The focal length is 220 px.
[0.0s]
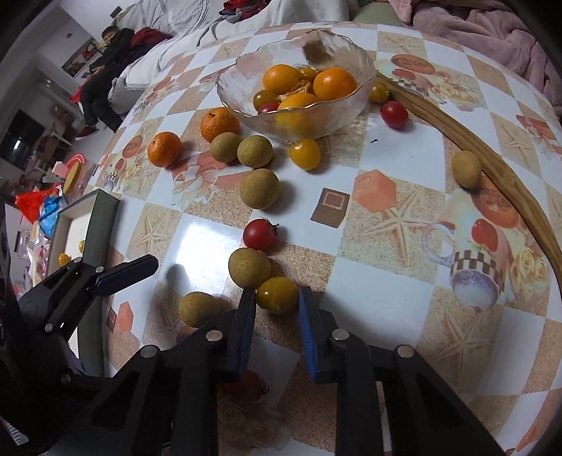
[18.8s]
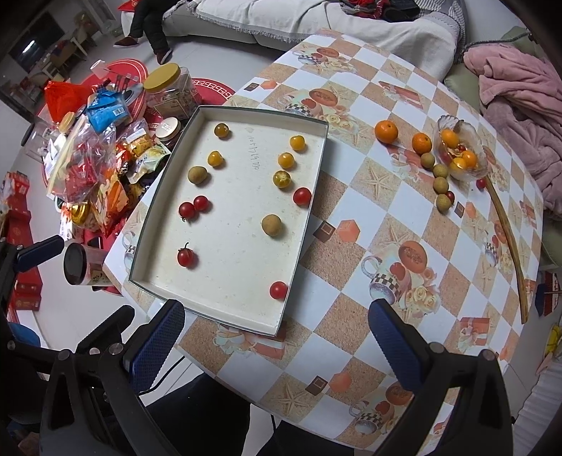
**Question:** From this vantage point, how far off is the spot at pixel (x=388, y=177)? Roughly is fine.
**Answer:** Approx. 29 cm

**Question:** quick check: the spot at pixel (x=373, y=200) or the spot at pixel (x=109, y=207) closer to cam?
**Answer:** The spot at pixel (x=373, y=200)

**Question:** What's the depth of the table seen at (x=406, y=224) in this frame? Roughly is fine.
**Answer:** Approx. 28 cm

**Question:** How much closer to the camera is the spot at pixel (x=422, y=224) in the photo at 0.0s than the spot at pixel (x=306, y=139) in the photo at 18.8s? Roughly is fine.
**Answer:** 19 cm

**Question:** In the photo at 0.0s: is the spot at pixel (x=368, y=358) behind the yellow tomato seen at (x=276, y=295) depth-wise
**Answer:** No

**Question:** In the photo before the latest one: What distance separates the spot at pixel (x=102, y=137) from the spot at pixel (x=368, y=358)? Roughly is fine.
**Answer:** Approx. 293 cm

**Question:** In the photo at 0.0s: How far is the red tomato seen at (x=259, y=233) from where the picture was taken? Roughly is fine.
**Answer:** Approx. 13 cm

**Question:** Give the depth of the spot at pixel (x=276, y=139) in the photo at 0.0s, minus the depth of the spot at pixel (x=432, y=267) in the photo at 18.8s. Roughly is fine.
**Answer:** -9 cm

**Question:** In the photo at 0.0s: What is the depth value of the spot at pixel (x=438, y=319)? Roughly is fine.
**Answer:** Approx. 10 cm

